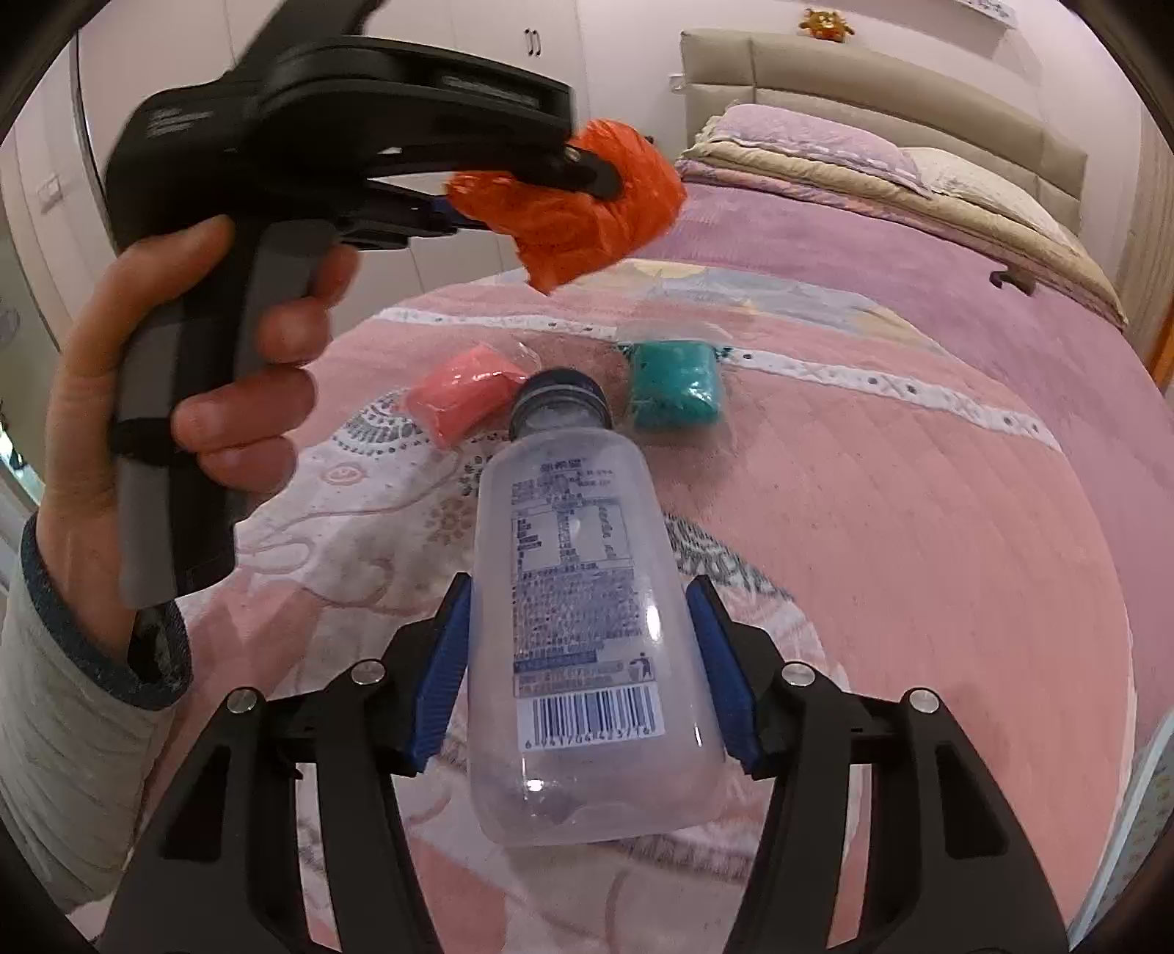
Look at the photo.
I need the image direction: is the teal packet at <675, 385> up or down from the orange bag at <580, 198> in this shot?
down
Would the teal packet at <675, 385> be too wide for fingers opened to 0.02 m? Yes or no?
yes
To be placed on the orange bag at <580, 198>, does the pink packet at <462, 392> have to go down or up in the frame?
up
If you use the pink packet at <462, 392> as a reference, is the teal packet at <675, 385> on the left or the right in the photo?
right
